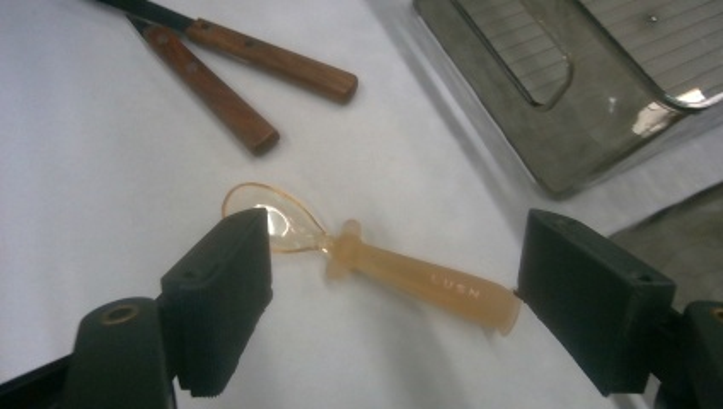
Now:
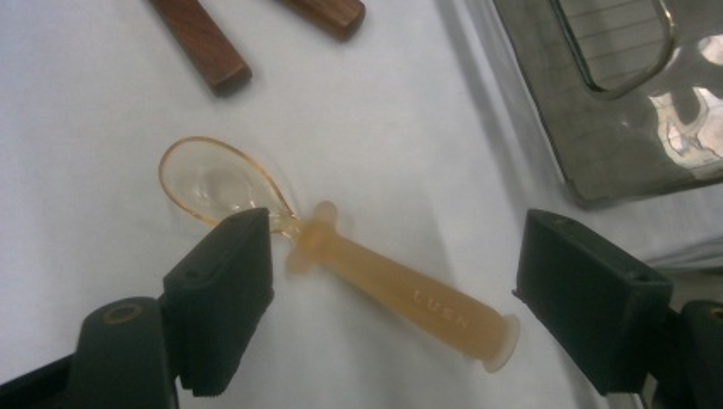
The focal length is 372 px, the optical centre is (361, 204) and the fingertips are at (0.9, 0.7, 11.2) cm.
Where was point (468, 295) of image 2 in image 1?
[475, 276]
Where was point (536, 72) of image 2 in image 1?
[494, 105]
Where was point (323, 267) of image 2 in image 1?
[355, 272]
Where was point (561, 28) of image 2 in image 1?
[505, 71]
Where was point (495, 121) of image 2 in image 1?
[471, 145]
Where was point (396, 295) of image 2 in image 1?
[416, 282]
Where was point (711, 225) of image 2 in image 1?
[662, 198]
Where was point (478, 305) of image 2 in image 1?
[485, 282]
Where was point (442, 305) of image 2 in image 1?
[455, 283]
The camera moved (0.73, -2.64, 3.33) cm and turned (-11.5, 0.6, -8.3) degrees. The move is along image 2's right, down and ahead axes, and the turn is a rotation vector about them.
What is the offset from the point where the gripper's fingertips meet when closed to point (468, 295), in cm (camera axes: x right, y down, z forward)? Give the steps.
Match in image 1: (475, 276)
Lens distortion: small
Without the rotation = (475, 276) rotated by (11.5, -0.6, 8.3) degrees = (462, 216)
Shift in y = 216 − 295 = -79 px
Pixels from centre = 216 − 204 = 12 px
Depth = (focal length × move down − pixels from centre × move ahead) ÷ shift = (372 × (-2.64) − 12 × 3.33) ÷ (-79) = (-982.08 − 39.96) ÷ (-79) = -1022.04 ÷ (-79) = 12.9 cm
Right of the camera = (x − centre x) × depth ÷ focal length = (468 − 361) × 12.9 ÷ 372 = 3.7 cm
Down from the camera = (y − centre y) × depth ÷ focal length = (295 − 204) × 12.9 ÷ 372 = 3.2 cm
From the fingertips = (right, down, depth) − fingertips = (3.7, 3.2, 12.9) − (0.9, 0.7, 11.2) = (2.8, 2.5, 1.7) cm
Would the fingertips close on that exact spot? no
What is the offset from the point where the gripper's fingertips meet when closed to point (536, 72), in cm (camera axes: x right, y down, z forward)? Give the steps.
Match in image 1: (494, 105)
Lens distortion: small
Without the rotation = (494, 105) rotated by (11.5, -0.6, 8.3) degrees = (518, 42)
Shift in y = 42 − 72 = -30 px
Pixels from centre = 42 − 204 = -162 px
Depth = (focal length × move down − pixels from centre × move ahead) ÷ shift = (372 × (-2.64) − (-162) × 3.33) ÷ (-30) = (-982.08 − (-539.46)) ÷ (-30) = -442.62 ÷ (-30) = 14.8 cm
Right of the camera = (x − centre x) × depth ÷ focal length = (536 − 361) × 14.8 ÷ 372 = 7.0 cm
Down from the camera = (y − centre y) × depth ÷ focal length = (72 − 204) × 14.8 ÷ 372 = -5.3 cm
From the fingertips = (right, down, depth) − fingertips = (7.0, -5.3, 14.8) − (0.9, 0.7, 11.2) = (6.1, -6.0, 3.6) cm
Would the fingertips close on that exact spot? no
